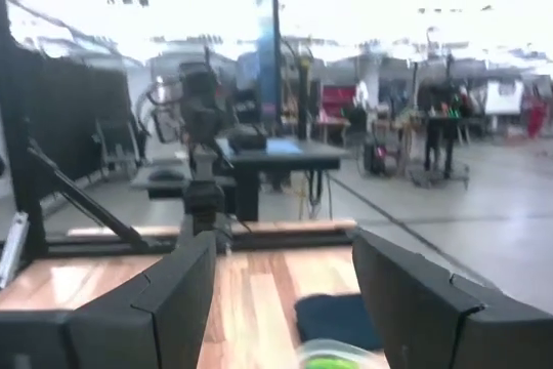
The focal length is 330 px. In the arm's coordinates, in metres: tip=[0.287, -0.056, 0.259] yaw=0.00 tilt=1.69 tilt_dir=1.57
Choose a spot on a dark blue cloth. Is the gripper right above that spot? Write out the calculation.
Dark blue cloth: at (333, 318)
Spot straight below the gripper: below the picture
Error right in the picture ≈ 0.118 m
Error up in the picture ≈ 0.328 m
Picture right, in the arm's axes = (cos(yaw), sin(yaw)) = (cos(0.00), sin(0.00)) = (1.000, 0.000)
Picture up, in the arm's axes = (-sin(yaw), cos(yaw)) = (0.000, 1.000)
Move = error right * picture right + error up * picture up = 0.118 * (1.000, 0.000) + 0.328 * (0.000, 1.000) = (0.118, 0.328) m
Target = tip + move = (0.287, -0.056) + (0.118, 0.328) = (0.405, 0.272) m
Length of the move = sqrt(0.118^2 + 0.328^2) = 0.349 m
Lined up (within 0.02 m)? 0.349 >= 0.02, so no
